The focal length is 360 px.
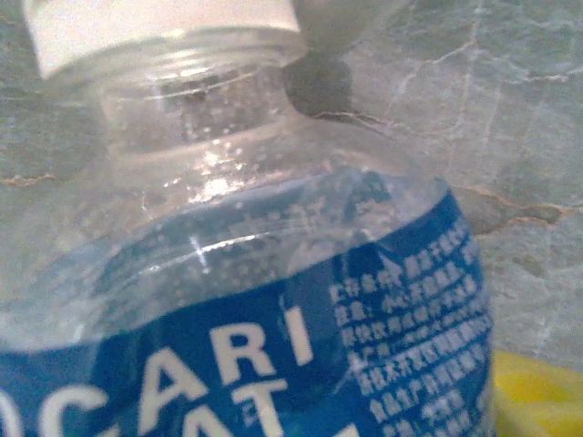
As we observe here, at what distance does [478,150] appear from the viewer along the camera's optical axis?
0.083m

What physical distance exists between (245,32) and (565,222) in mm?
88

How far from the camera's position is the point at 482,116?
0.080 m

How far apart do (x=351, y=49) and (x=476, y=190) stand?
0.145 ft

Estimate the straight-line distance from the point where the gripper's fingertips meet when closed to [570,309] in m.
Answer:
0.076

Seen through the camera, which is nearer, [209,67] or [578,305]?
[209,67]

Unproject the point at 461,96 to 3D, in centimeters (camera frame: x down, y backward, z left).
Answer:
(-2.7, -7.9, -3.9)

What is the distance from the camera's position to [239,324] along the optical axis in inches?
1.95

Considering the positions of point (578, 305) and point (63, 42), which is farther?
point (578, 305)

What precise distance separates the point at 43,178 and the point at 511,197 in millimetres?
112

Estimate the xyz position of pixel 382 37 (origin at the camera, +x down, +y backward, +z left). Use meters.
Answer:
(-0.039, -0.075, -0.020)

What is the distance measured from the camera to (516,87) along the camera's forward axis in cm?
7.9

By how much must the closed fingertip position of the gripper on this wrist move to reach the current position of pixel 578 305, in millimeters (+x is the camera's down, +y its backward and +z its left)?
(-12, -1, -77)

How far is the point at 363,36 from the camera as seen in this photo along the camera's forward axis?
7.5 cm

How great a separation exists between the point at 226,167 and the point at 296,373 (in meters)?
0.040

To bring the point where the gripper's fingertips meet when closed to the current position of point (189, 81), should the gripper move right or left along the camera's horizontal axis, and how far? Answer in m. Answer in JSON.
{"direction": "left", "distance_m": 0.022}

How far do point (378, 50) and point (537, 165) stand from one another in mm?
47

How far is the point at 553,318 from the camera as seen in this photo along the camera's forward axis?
0.096 meters

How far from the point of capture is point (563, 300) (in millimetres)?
94

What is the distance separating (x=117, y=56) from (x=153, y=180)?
0.025m

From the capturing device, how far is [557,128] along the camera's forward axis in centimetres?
8.1

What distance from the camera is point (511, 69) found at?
0.078 m

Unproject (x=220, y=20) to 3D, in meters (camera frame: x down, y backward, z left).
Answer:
(-0.038, -0.068, 0.013)
